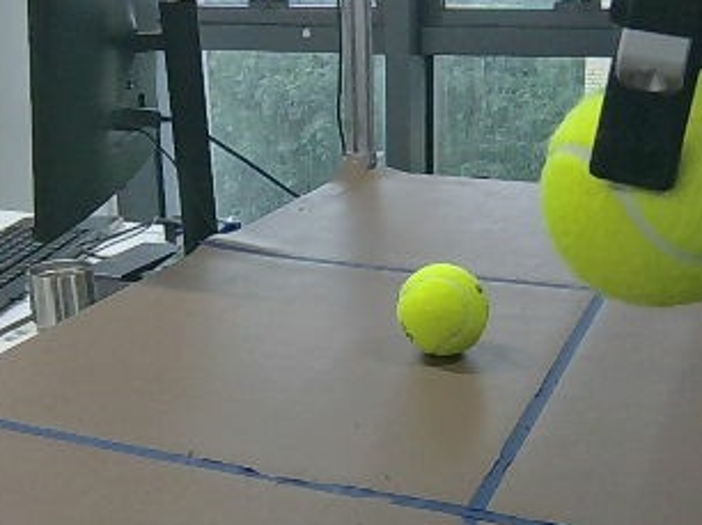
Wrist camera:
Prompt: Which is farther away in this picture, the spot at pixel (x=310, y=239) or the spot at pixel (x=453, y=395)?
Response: the spot at pixel (x=310, y=239)

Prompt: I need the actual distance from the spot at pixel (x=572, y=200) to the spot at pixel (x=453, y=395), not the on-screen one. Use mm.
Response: around 458 millimetres

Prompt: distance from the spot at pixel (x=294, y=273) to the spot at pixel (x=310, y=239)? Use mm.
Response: around 120 millimetres

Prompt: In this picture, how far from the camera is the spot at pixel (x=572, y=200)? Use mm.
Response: around 272 millimetres

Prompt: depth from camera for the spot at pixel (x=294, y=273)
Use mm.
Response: around 998 millimetres

